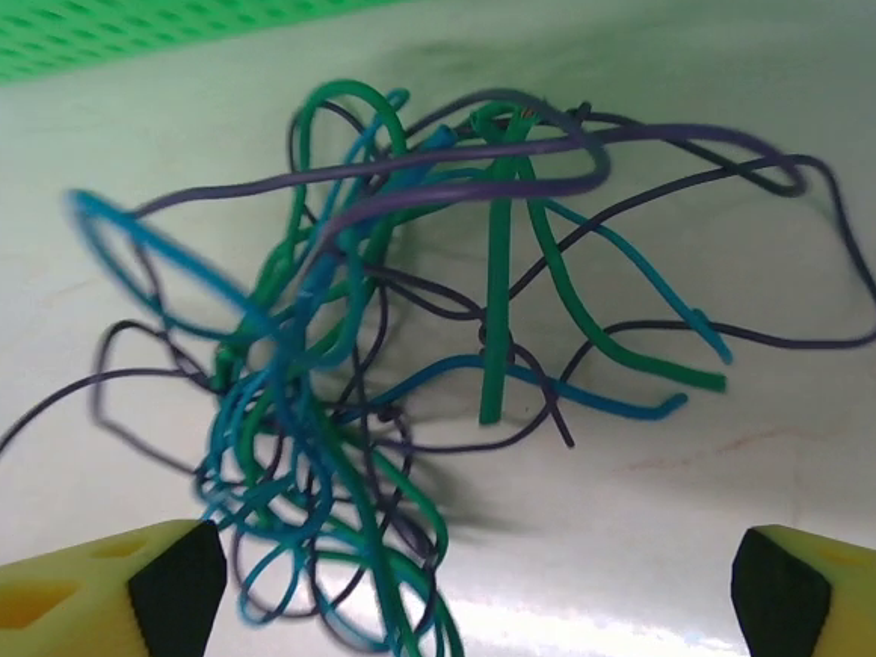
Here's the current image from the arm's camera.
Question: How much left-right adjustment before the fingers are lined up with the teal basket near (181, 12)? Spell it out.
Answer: Left seven centimetres.

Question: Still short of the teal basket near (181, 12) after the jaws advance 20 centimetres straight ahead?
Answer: No.

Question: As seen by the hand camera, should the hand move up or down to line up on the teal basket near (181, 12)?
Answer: Up.

